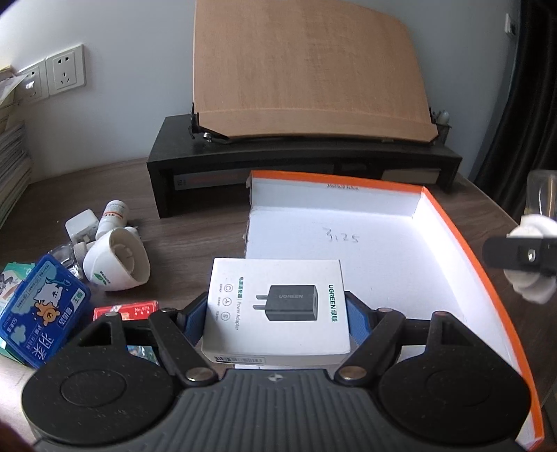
From the viewpoint of this photo, point x=149, y=214 is 293 mm away.
Ranking point x=338, y=245 and point x=390, y=38 by depth, the farther comes out as point x=390, y=38.
The camera's distance to point x=474, y=158 comes out to 673 mm.
The camera is separated from point x=392, y=231 by 293 mm.
Looking at point x=476, y=210 and point x=371, y=135, the one further back is point x=476, y=210.
Straight-line distance, point x=371, y=135 to point x=476, y=210: 255 mm.
As the crow flies, point x=338, y=245 to point x=392, y=231 is 80 mm.
